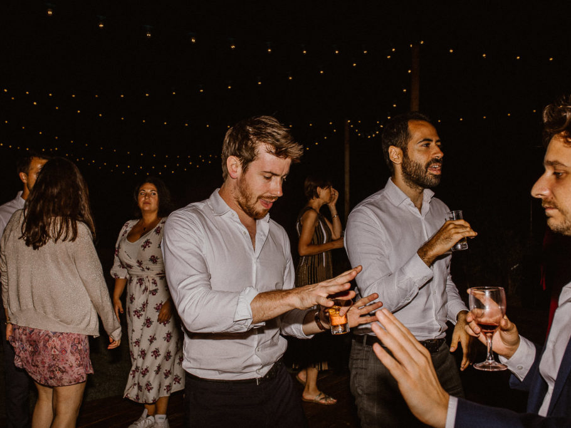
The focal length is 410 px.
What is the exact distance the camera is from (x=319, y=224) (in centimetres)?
435

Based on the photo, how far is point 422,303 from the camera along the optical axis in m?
2.19

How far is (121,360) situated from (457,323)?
444 centimetres

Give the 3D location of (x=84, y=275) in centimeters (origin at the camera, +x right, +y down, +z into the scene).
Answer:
(-124, 38, 247)

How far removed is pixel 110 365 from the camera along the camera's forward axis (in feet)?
16.1

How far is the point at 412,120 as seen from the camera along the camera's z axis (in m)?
2.44

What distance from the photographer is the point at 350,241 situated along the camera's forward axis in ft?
7.41

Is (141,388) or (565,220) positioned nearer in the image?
(565,220)

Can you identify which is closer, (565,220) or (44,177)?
(565,220)

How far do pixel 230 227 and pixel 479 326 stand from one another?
1.10 metres

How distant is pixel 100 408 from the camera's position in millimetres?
3710

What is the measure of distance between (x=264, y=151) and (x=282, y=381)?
1.08 meters

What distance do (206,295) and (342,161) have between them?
436 inches

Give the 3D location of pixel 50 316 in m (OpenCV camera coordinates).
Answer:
(-1.41, 0.61, 2.39)

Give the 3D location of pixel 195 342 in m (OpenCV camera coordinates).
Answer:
(-0.40, 0.57, 1.78)

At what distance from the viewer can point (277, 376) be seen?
190cm

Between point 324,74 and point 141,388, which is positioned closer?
point 141,388

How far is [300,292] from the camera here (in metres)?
1.40

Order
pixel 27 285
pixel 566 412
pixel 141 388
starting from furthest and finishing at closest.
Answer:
pixel 141 388
pixel 27 285
pixel 566 412

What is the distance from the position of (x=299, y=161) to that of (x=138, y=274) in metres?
2.23

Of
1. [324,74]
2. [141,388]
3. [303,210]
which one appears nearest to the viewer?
[141,388]

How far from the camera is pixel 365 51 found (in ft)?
21.0

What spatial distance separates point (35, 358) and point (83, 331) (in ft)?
1.00
